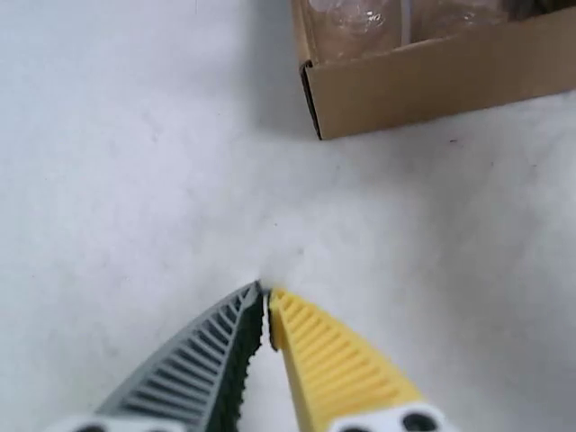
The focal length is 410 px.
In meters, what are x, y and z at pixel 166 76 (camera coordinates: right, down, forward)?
(-0.077, -0.087, 0.254)

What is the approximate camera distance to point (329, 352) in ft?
0.329

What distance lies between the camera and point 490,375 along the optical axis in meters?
0.148

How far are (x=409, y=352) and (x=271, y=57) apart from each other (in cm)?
17.8

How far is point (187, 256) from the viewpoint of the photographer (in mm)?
200

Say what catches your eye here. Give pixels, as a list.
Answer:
- bare counter (135, 181)

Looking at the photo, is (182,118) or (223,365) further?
(182,118)

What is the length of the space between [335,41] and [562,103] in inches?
4.75

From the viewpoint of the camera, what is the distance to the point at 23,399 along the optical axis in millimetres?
184

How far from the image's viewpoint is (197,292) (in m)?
0.191

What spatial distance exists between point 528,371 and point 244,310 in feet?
0.356

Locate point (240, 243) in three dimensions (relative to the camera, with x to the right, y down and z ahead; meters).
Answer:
(-0.024, 0.013, 0.197)

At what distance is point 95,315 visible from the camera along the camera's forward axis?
19.8cm

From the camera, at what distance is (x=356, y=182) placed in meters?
0.197

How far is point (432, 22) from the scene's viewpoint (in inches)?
8.90

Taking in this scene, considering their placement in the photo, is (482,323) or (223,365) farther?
(482,323)
